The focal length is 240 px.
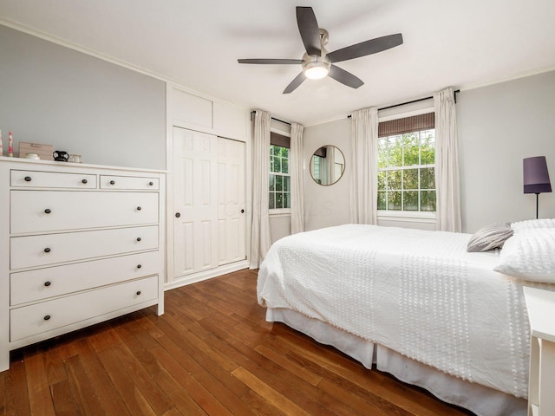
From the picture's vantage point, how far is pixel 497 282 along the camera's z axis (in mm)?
1111

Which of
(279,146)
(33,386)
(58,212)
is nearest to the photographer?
(33,386)

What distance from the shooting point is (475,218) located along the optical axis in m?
2.99

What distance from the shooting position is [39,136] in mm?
2076

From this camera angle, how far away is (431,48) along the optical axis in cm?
228

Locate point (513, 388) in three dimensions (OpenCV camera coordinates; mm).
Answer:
(1038, 794, 1043)

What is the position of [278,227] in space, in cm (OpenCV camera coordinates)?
(2, 35, 427)

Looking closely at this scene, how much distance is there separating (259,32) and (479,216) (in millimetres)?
3261

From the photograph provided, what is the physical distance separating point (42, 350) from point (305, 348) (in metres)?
1.90

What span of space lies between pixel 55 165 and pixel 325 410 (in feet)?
7.59

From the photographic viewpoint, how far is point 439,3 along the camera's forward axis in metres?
1.75

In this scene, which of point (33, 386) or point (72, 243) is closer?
point (33, 386)

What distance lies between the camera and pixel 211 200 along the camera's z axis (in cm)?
335

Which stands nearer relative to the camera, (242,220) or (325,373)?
(325,373)

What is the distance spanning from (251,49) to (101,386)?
9.23 feet

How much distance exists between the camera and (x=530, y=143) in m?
2.69

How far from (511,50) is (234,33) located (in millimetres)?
2655

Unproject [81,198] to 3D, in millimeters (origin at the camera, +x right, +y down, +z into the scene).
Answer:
(-1493, -76, 1812)

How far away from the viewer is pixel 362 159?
371 centimetres

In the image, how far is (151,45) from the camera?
7.32 ft

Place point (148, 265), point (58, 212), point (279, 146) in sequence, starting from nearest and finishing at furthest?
1. point (58, 212)
2. point (148, 265)
3. point (279, 146)

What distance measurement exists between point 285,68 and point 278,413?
115 inches

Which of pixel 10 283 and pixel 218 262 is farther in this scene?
pixel 218 262
